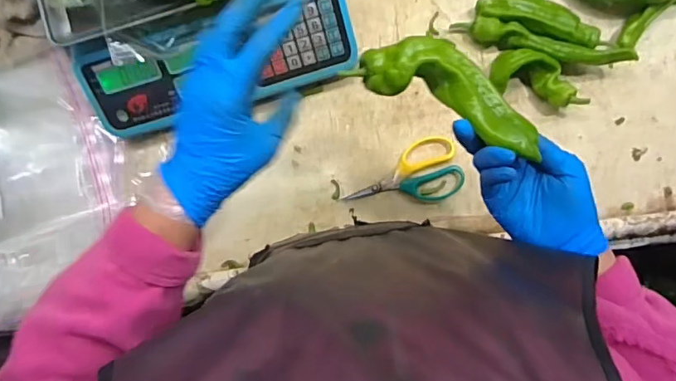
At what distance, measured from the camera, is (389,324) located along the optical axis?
0.972ft

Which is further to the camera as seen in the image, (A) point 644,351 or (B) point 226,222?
(B) point 226,222

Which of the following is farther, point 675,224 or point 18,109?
point 18,109

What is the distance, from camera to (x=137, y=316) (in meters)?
0.356

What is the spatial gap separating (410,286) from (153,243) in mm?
190

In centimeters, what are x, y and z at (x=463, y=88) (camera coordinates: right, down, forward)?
(10.4, -8.5, 41.6)

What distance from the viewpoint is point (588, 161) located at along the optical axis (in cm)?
63.2

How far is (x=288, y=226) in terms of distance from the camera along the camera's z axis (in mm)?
646

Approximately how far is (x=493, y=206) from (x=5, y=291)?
630 millimetres

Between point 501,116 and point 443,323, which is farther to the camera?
point 501,116

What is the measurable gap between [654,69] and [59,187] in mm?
789

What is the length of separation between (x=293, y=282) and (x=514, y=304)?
146 mm

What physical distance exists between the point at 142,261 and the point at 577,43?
1.803ft

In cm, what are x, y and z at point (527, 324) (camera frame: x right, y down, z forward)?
(11.5, 8.2, 30.3)

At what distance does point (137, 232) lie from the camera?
37.1cm

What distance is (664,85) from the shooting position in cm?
63.0

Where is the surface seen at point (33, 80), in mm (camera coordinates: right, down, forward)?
(-409, -148, 662)

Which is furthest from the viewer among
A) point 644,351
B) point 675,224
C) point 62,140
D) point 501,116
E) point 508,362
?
point 62,140

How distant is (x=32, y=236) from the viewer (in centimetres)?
66.8

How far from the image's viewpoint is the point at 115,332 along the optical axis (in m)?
0.348

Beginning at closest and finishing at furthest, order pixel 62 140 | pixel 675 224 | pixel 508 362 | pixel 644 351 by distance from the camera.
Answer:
pixel 508 362 → pixel 644 351 → pixel 675 224 → pixel 62 140

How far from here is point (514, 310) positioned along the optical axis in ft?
1.031

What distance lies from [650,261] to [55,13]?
1235mm
